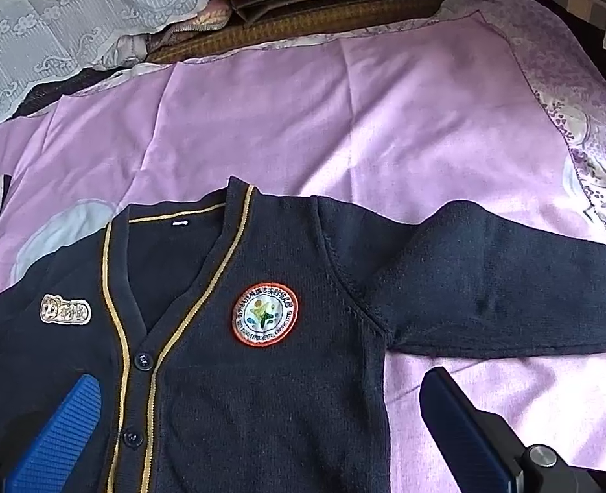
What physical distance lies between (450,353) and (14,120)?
0.83 meters

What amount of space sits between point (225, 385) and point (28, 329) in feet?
0.68

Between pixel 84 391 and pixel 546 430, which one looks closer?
pixel 84 391

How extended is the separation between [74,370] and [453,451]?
0.29m

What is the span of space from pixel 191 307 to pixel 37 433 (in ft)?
0.75

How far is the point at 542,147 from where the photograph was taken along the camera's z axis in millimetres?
356

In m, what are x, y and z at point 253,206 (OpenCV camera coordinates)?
(-0.044, -0.036, 0.354)

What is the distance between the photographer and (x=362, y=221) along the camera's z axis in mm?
335

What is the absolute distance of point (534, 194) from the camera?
0.33m

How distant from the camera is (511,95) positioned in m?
0.41

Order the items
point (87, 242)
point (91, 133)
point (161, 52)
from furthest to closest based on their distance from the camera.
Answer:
point (161, 52) > point (91, 133) > point (87, 242)

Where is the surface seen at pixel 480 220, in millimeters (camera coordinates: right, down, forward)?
(139, -21, 290)

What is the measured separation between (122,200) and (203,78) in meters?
0.23

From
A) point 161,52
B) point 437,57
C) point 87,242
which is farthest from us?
point 161,52

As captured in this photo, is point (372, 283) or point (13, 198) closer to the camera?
point (372, 283)

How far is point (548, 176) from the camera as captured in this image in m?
0.34

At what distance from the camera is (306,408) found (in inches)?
9.39

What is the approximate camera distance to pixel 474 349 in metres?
0.25

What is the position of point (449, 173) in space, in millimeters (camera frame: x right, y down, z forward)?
(142, -70, 363)

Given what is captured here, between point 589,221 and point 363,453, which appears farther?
point 589,221

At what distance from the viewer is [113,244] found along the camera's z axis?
35.8cm

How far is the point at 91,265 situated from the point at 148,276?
0.06m

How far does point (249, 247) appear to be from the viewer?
12.96 inches
